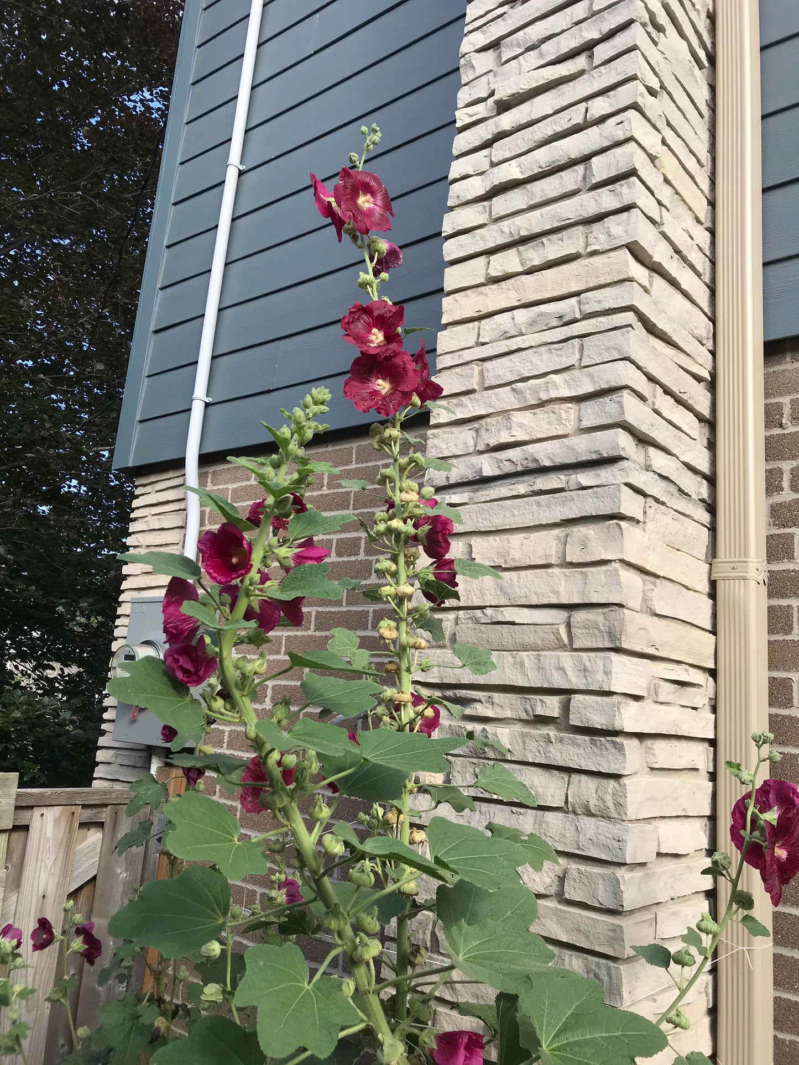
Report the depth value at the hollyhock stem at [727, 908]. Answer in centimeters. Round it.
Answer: 139
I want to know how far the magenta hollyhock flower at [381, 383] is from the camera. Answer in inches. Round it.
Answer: 65
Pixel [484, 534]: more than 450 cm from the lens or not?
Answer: No.
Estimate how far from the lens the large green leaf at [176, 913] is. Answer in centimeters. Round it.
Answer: 120
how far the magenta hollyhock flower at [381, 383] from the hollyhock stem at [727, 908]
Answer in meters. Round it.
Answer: 0.85
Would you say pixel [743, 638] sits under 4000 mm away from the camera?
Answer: Yes.
